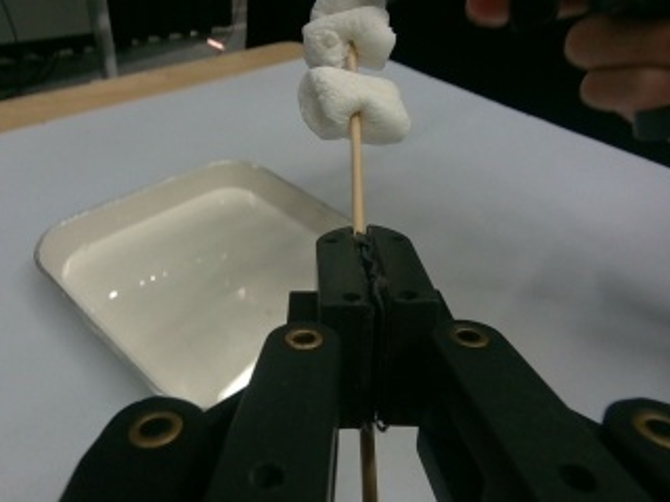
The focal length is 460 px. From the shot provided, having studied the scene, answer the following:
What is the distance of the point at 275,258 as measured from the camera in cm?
27.0

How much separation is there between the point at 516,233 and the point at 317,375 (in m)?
0.30

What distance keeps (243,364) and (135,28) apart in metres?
2.23

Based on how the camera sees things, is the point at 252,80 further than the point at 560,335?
Yes

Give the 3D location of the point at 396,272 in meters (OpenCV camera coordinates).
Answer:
(0.012, 0.004, 0.086)

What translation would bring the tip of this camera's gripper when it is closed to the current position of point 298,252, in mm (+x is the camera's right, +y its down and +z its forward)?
(-27, -7, 163)

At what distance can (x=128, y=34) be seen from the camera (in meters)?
1.97

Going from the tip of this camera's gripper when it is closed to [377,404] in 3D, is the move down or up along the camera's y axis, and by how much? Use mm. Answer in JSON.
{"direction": "down", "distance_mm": 21}

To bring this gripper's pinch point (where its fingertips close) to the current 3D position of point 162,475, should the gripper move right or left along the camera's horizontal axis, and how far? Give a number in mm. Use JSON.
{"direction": "left", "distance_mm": 24}

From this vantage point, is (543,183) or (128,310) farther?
(543,183)

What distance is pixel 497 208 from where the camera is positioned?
355 millimetres

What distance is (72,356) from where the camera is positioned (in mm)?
202

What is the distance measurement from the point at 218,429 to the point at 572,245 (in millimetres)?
329

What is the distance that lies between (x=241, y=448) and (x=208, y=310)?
0.620 feet

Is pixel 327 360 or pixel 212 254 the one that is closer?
pixel 327 360

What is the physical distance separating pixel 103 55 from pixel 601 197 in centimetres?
170.5

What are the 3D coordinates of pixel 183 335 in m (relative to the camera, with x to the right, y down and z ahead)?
(-0.074, 0.041, 0.218)

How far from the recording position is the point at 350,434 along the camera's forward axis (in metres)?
0.20

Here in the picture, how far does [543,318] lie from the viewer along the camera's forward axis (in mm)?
270

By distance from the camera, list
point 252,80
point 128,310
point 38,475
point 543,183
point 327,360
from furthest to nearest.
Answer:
point 252,80 → point 543,183 → point 128,310 → point 38,475 → point 327,360

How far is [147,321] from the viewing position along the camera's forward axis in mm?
221

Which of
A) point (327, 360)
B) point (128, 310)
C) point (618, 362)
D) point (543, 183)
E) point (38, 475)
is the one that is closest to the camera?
point (327, 360)

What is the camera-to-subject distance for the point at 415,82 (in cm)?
53.6

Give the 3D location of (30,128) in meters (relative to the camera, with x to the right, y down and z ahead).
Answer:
(-0.235, -0.095, 0.339)

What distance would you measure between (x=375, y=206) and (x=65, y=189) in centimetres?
21.1

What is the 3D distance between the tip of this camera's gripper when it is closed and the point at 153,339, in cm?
14.0

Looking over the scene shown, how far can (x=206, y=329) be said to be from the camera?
0.733 ft
